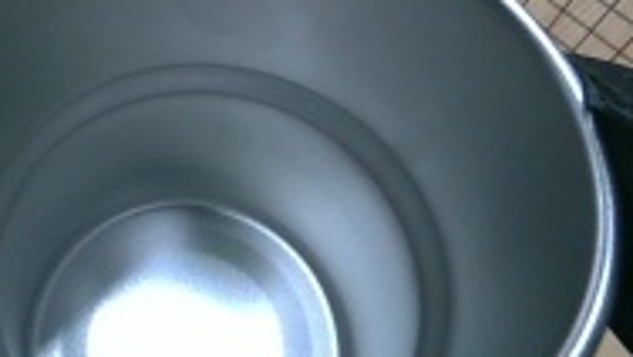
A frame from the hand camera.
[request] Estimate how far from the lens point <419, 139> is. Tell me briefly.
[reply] 10.7 centimetres from the camera.
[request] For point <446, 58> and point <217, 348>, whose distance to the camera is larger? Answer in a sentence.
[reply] The farther one is point <217, 348>.
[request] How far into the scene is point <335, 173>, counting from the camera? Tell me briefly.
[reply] 12.0 centimetres from the camera.
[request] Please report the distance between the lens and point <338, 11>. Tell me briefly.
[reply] 10.2 centimetres, roughly.
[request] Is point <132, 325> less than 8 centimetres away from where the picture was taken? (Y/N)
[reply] N
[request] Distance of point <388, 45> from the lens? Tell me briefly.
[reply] Close to 10.2 centimetres.
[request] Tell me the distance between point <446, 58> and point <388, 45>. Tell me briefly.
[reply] Roughly 0.8 centimetres in a straight line.
